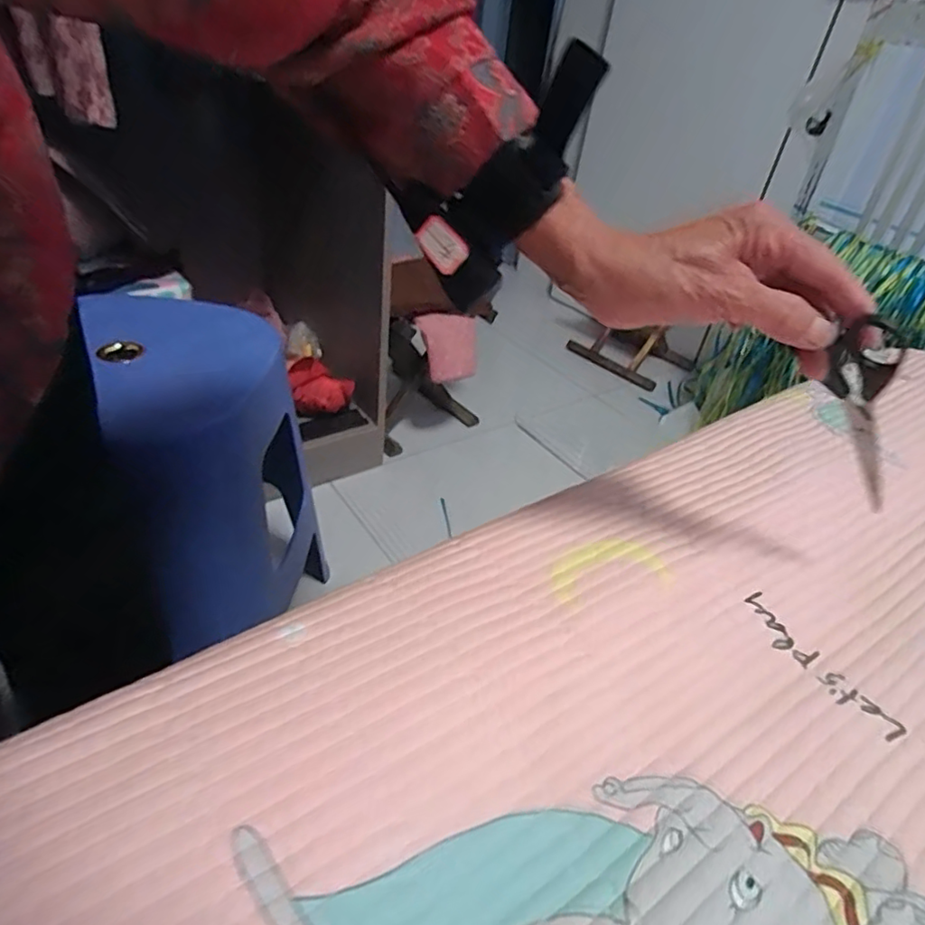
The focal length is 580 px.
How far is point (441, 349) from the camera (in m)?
1.173
